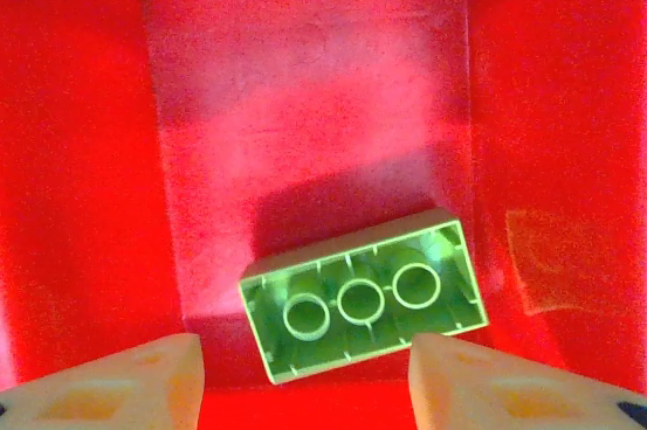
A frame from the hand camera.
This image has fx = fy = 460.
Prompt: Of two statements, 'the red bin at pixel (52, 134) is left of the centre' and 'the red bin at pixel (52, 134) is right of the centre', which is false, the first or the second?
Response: The second.

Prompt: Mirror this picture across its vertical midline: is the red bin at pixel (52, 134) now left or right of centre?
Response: Right.

